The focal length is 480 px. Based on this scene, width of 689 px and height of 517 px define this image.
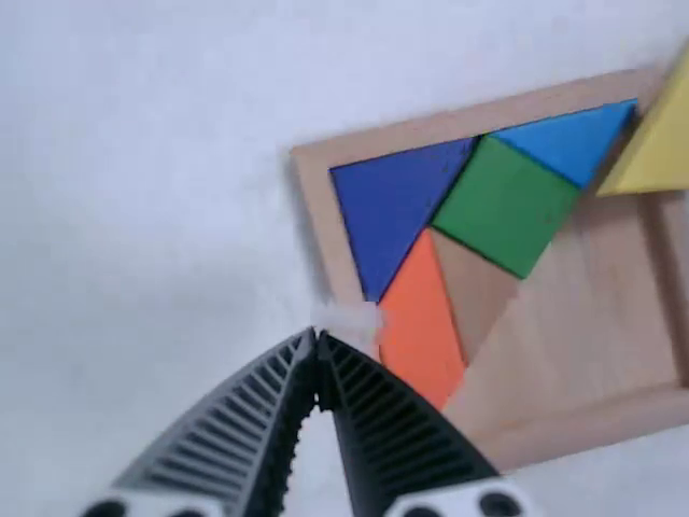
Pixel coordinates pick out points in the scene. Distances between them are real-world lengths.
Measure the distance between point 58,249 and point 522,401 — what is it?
16.2cm

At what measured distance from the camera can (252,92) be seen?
0.159 m

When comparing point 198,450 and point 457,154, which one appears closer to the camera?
point 198,450

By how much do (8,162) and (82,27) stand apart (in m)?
0.050

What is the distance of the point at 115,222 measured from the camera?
159mm

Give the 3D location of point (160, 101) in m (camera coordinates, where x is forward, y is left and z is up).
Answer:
(0.158, 0.059, 0.051)

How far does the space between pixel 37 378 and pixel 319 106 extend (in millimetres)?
129

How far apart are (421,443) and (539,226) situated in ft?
0.305

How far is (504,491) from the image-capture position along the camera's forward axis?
78mm

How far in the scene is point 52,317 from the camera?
16.0 centimetres

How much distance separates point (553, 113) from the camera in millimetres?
155

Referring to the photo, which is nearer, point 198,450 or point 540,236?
point 198,450

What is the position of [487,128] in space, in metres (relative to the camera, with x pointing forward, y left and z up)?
(0.154, -0.045, 0.041)

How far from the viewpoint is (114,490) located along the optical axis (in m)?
0.076

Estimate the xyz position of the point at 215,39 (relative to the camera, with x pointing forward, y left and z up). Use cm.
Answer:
(15.8, 4.2, 7.1)

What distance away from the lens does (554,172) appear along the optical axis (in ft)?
0.509

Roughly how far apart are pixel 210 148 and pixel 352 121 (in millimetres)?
47

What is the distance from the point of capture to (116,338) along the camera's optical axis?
16.1cm

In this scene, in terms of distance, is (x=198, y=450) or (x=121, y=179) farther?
(x=121, y=179)

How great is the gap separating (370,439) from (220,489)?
2.8cm

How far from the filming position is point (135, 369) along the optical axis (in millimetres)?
162
